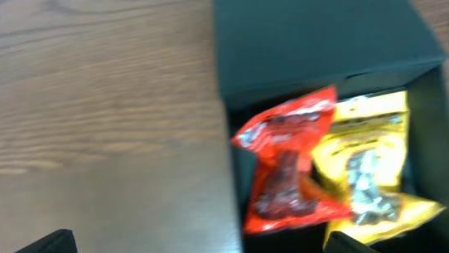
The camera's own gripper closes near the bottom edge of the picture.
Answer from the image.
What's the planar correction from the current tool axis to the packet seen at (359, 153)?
right 16.3 cm, down 4.9 cm

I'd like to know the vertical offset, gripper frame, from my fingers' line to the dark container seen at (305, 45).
up 4.8 cm

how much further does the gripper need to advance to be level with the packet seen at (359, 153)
roughly 16.8 cm

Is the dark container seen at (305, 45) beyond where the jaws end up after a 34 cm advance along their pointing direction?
nope

